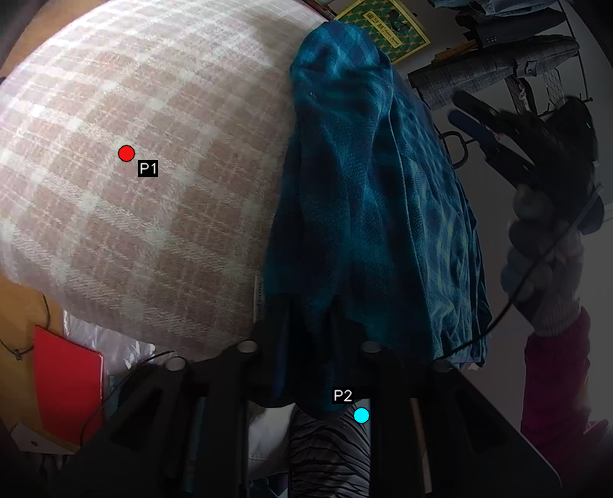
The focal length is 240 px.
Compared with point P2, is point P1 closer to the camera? Yes.
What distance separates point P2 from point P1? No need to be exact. Around 21 inches.
